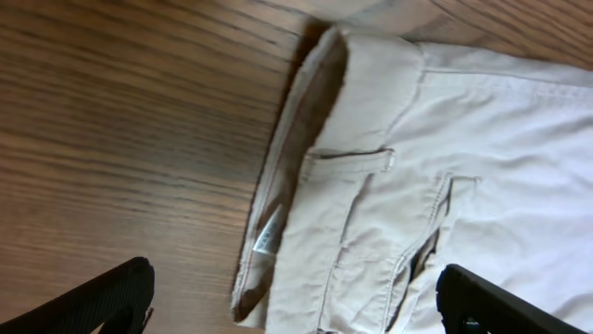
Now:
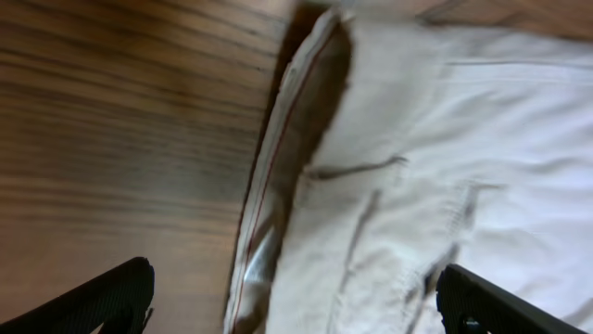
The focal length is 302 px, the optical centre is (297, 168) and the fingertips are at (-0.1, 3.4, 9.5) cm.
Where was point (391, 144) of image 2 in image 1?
[380, 135]
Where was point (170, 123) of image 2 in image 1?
[202, 113]
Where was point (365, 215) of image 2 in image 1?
[358, 197]
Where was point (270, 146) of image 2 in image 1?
[281, 135]
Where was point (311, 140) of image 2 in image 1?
[315, 130]
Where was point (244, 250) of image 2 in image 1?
[254, 226]
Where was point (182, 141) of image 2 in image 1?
[210, 128]
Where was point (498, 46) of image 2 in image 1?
[464, 60]
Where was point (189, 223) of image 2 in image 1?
[210, 199]
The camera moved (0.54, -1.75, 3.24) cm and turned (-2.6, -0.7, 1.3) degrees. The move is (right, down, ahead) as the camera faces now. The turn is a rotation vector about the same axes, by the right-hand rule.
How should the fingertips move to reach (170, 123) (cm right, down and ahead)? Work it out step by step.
In image 1: (202, 113)
Lens distortion: small
Corrected for the turn = (202, 113) rotated by (2.6, 0.7, -1.3) degrees = (204, 101)
Disparity in x = 204 - 170 = 34 px
Pixels from centre = 204 - 297 = -93 px
Depth = (focal length * move right - pixels from centre * move ahead) / disparity = (302 * 0.54 - (-93) * 3.24) / 34 = (163.08 - (-301.32)) / 34 = 464.4 / 34 = 13.7 cm
Right of the camera = (x - centre x) * depth / focal length = (170 - 297) * 13.7 / 302 = -5.8 cm
Down from the camera = (y - centre y) * depth / focal length = (123 - 168) * 13.7 / 302 = -2.0 cm
Offset = (right, down, depth) - fingertips = (-5.8, -2.0, 13.7) - (-0.1, 3.4, 9.5) = (-5.7, -5.4, 4.2) cm
Is that point where the fingertips would close? no
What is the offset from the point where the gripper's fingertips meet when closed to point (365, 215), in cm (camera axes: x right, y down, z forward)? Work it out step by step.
In image 1: (358, 197)
Lens distortion: small
Corrected for the turn = (358, 197) rotated by (2.6, 0.7, -1.3) degrees = (362, 182)
Disparity in y = 182 - 215 = -33 px
Pixels from centre = 182 - 168 = 14 px
Depth = (focal length * move down - pixels from centre * move ahead) / disparity = (302 * (-1.75) - 14 * 3.24) / (-33) = (-528.5 - 45.36) / (-33) = -573.86 / (-33) = 17.4 cm
Right of the camera = (x - centre x) * depth / focal length = (365 - 297) * 17.4 / 302 = 3.9 cm
Down from the camera = (y - centre y) * depth / focal length = (215 - 168) * 17.4 / 302 = 2.7 cm
Offset = (right, down, depth) - fingertips = (3.9, 2.7, 17.4) - (-0.1, 3.4, 9.5) = (4.0, -0.7, 7.9) cm
Is that point where the fingertips would close? no
